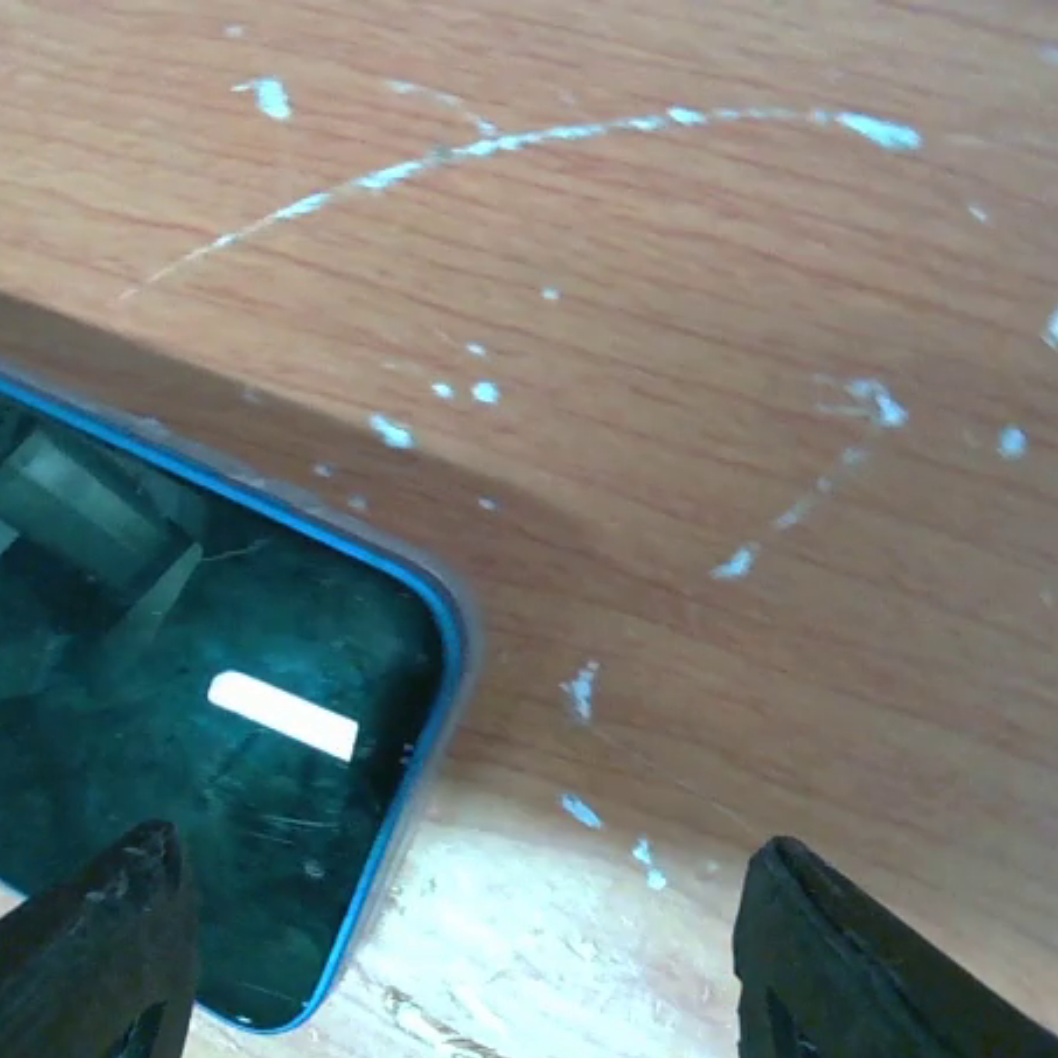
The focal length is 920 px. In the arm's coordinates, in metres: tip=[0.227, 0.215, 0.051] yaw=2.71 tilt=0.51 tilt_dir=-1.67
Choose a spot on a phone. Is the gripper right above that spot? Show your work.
Phone: at (31, 620)
Going straight down, the gripper lands at: (528, 770)
Offset right in the picture ≈ -0.072 m
Offset up in the picture ≈ 0.024 m
Picture right, in the arm's axes = (cos(yaw), sin(yaw)) = (cos(2.71), sin(2.71)) = (-0.908, 0.418)
Picture up, in the arm's axes = (-sin(yaw), cos(yaw)) = (-0.418, -0.908)
Move = offset right × picture right + offset up × picture up = -0.072 × (-0.908, 0.418) + 0.024 × (-0.418, -0.908) = (0.055, -0.052) m
Goal = tip + move = (0.227, 0.215) + (0.055, -0.052) = (0.282, 0.163) m
Length of the move = √(0.055² + (-0.052)²) = 0.076 m
Lined up (within 0.02 m)? 0.076 ≥ 0.02, so no
